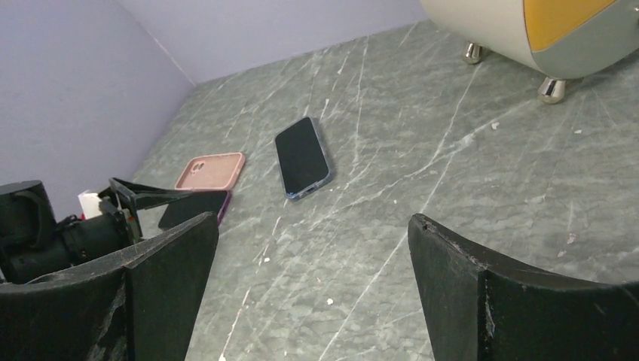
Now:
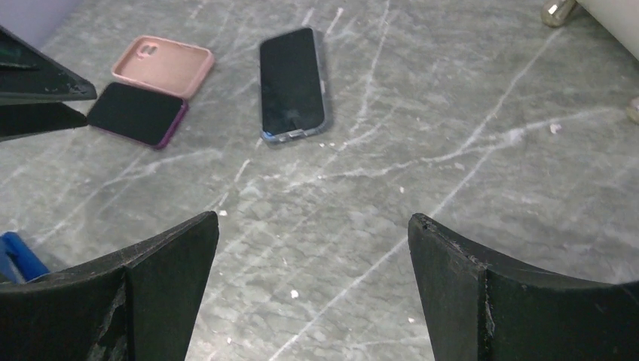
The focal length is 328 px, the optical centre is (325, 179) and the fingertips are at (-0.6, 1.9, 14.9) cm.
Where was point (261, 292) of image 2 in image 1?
[304, 308]
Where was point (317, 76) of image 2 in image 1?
[318, 145]
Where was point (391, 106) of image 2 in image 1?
[375, 149]
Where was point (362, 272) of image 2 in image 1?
[378, 269]
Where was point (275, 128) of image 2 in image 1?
[295, 188]
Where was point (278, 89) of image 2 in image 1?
[292, 162]
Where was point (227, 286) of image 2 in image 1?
[277, 312]
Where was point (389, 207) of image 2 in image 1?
[389, 216]
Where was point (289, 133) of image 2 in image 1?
[305, 188]
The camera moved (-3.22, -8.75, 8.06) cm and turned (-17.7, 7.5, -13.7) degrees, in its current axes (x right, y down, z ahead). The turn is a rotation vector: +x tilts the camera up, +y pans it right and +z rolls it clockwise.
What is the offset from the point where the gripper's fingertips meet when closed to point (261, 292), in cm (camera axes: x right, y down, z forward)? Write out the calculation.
Same point in image 1: (304, 308)
Lens distortion: small
Without the rotation = (304, 308) rotated by (17.7, -7.5, 13.7) degrees = (246, 190)
Shift in y = 190 − 292 = -102 px
Pixels from centre = 190 − 179 = 11 px
Depth = (focal length × move down − pixels from centre × move ahead) ÷ shift = (328 × (-8.75) − 11 × 8.06) ÷ (-102) = (-2870 − 88.66) ÷ (-102) = -2958.66 ÷ (-102) = 29.0 cm
Right of the camera = (x − centre x) × depth ÷ focal length = (261 − 325) × 29.0 ÷ 328 = -5.7 cm
Down from the camera = (y − centre y) × depth ÷ focal length = (292 − 179) × 29.0 ÷ 328 = 10.0 cm
Offset = (right, down, depth) − fingertips = (-5.7, 10.0, 29.0) − (-0.6, 1.9, 14.9) = (-5.1, 8.1, 14.1) cm
Is that point where the fingertips would close? no
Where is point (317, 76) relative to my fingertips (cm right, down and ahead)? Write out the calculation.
Same point in image 1: (318, 145)
Lens distortion: small
Without the rotation = (318, 145) rotated by (17.7, -7.5, 13.7) degrees = (294, 29)
Shift in y = 29 − 76 = -47 px
Pixels from centre = 29 − 179 = -150 px
Depth = (focal length × move down − pixels from centre × move ahead) ÷ shift = (328 × (-8.75) − (-150) × 8.06) ÷ (-47) = (-2870 − (-1209)) ÷ (-47) = -1661 ÷ (-47) = 35.3 cm
Right of the camera = (x − centre x) × depth ÷ focal length = (317 − 325) × 35.3 ÷ 328 = -0.9 cm
Down from the camera = (y − centre y) × depth ÷ focal length = (76 − 179) × 35.3 ÷ 328 = -11.1 cm
Offset = (right, down, depth) − fingertips = (-0.9, -11.1, 35.3) − (-0.6, 1.9, 14.9) = (-0.3, -13.0, 20.4) cm
Is that point where the fingertips would close? no
